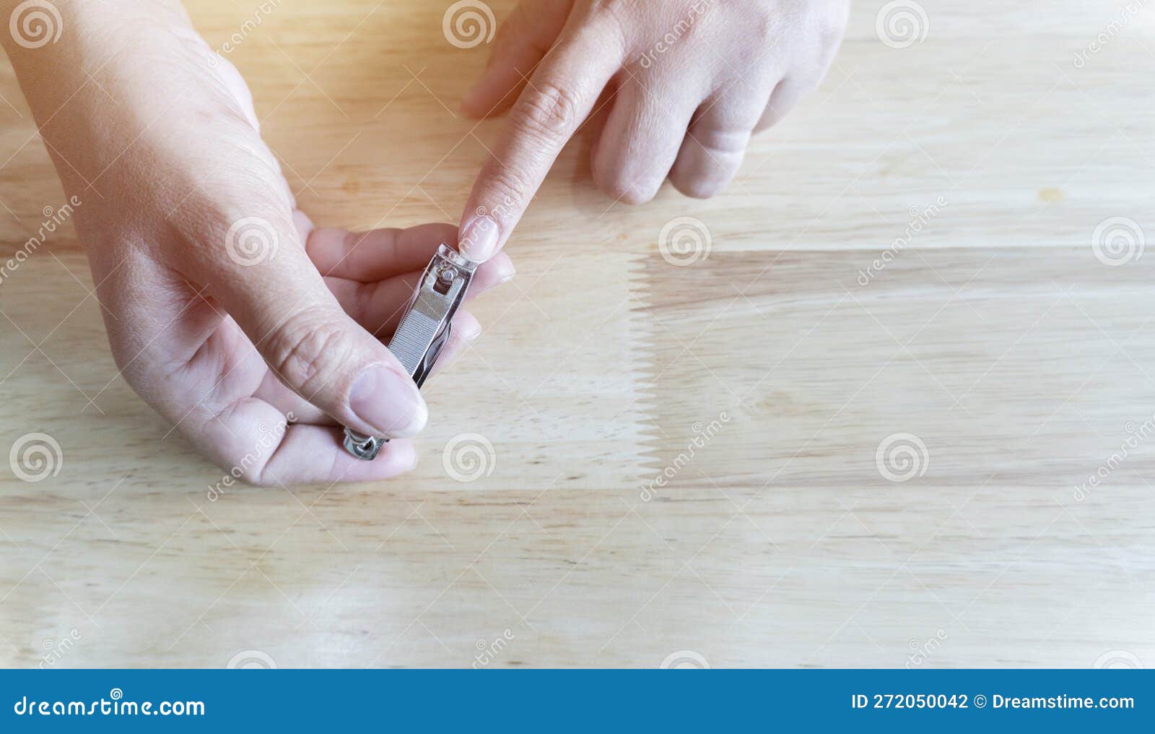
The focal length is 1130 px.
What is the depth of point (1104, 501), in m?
0.33
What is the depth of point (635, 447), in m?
0.33
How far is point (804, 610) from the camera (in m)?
0.32
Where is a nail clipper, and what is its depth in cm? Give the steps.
Position in the image: (421, 329)
Opposite edges: (359, 456), (459, 253)
Span in pixels = √((459 − 359)² + (456 − 253)²) = 226 px
Actual span ≈ 5.8 cm
Distance = focal length × actual span / span in pixels = 1130 × 5.8 / 226 = 29.0 cm
